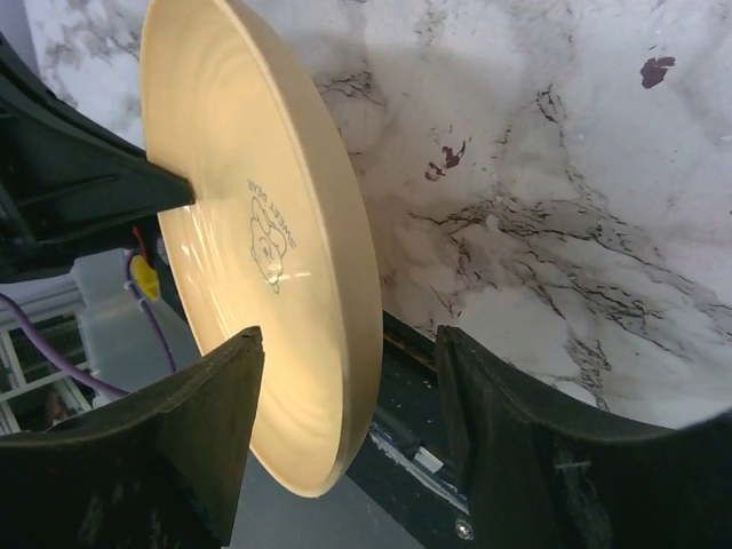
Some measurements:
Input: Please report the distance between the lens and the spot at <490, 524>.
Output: Roughly 84 mm.
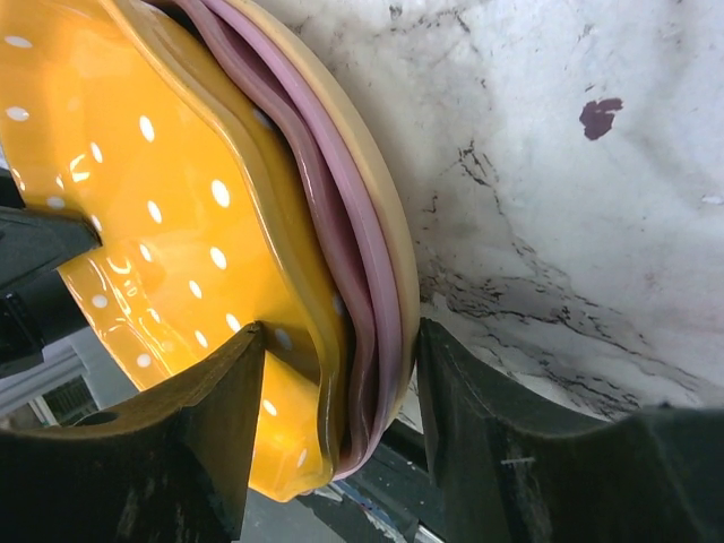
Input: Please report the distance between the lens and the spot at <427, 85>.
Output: Roughly 123 mm.
